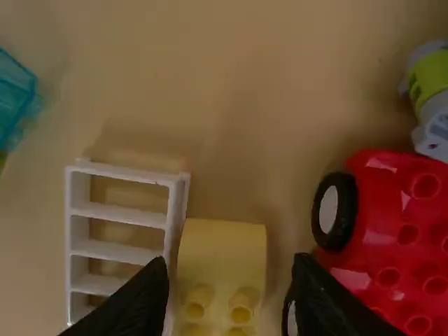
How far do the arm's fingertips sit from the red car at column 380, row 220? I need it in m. 0.051 metres.
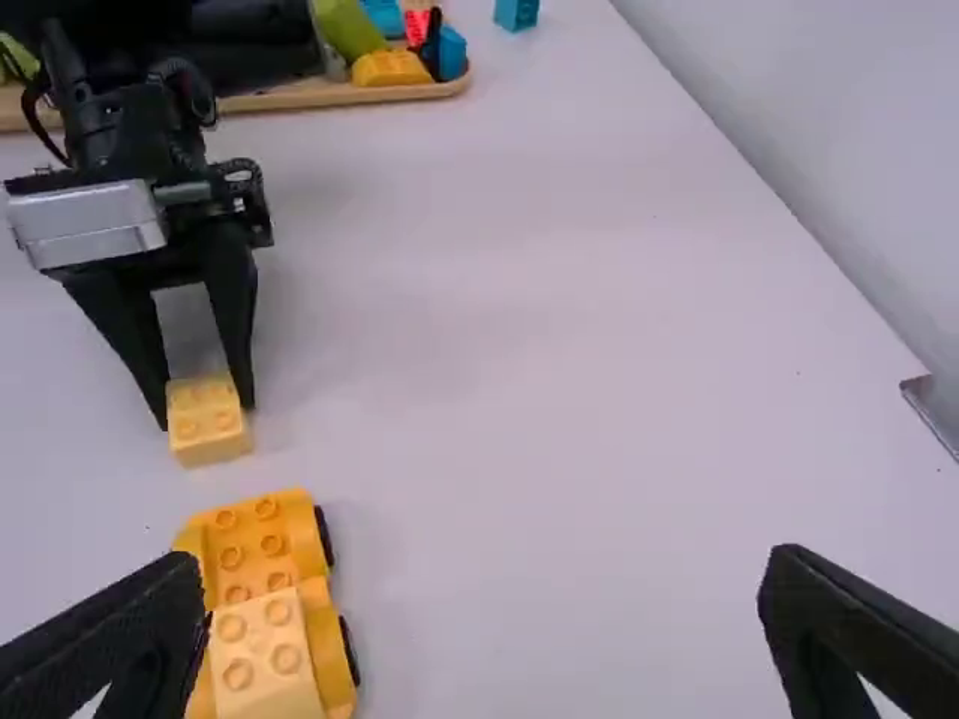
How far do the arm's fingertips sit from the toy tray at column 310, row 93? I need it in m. 0.437 metres.
